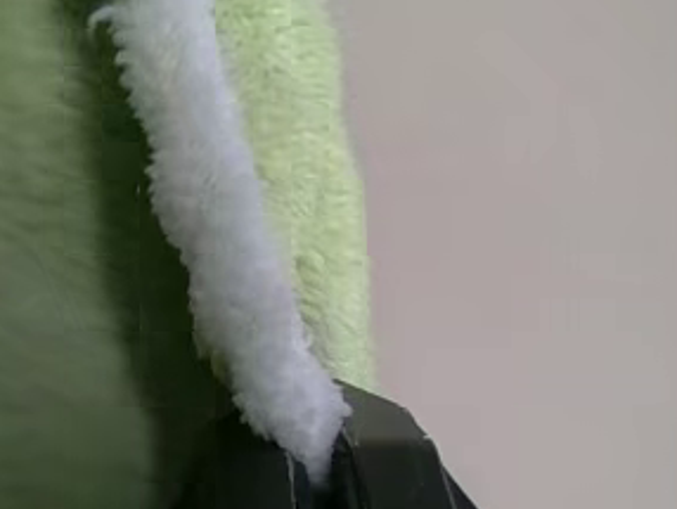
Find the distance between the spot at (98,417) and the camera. 8.0 cm
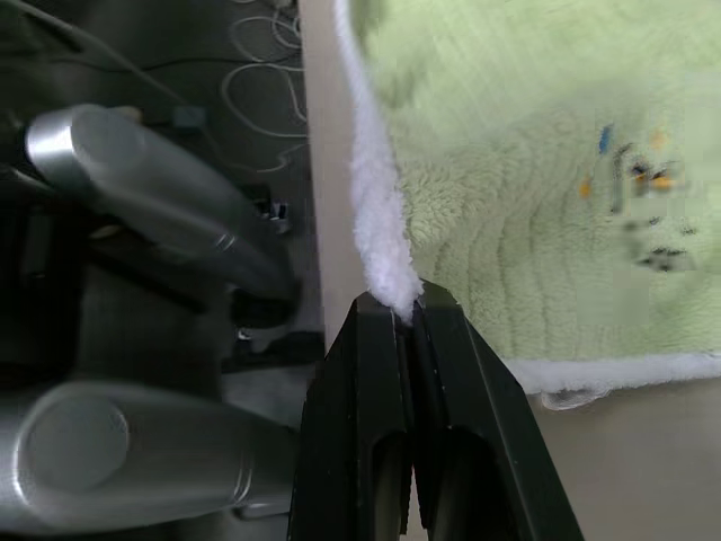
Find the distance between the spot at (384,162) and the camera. 9.9 cm
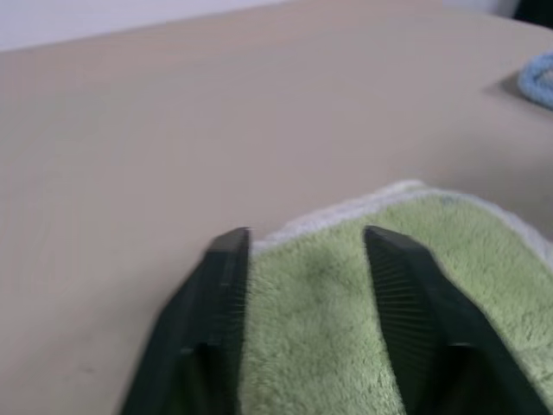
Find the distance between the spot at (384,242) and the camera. 8.8 cm
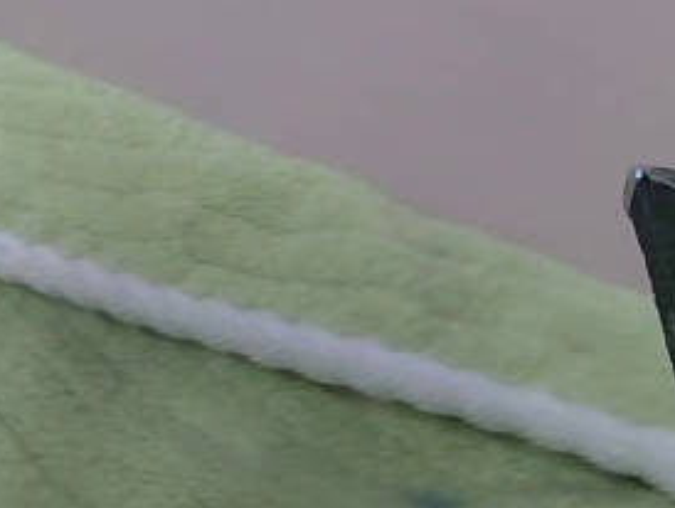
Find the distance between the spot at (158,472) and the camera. 16.1 cm
